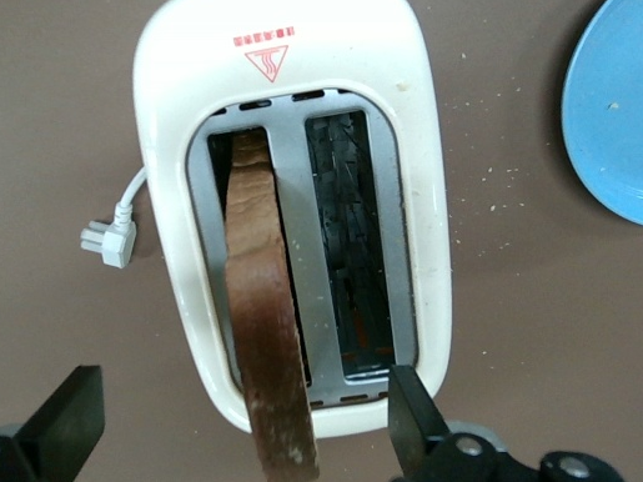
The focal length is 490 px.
For the fingertips to be even with the blue plate at (629, 100), the arm must advance 7 inches.
The separation between the fingertips and the white toaster at (286, 26) measures 5 inches.
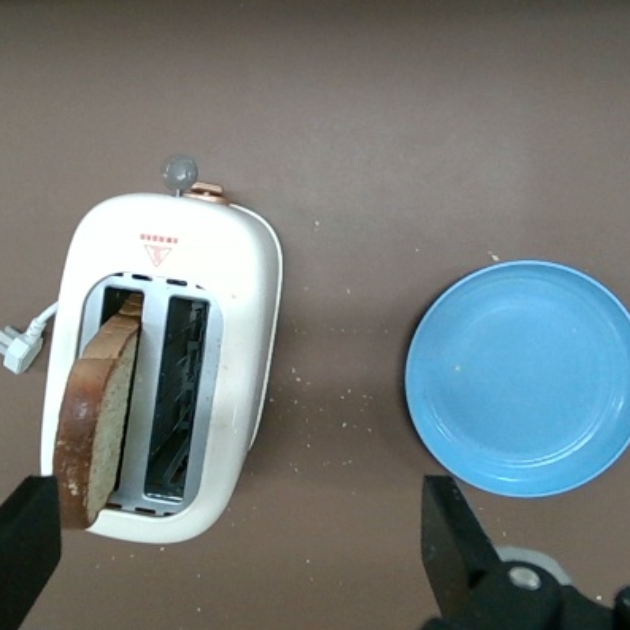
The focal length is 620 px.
For the fingertips to be even with the upright bread slice at (96, 416), the arm must advance 6 inches.
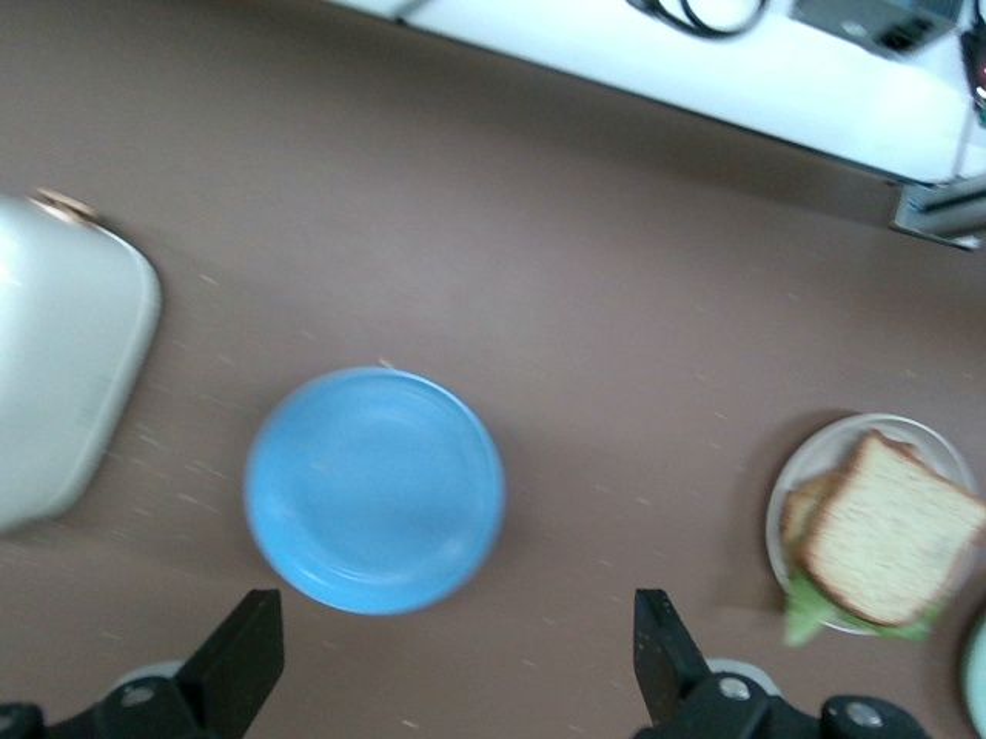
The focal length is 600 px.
For the fingertips to be even with the blue plate at (373, 490), the arm must advance 13 inches.
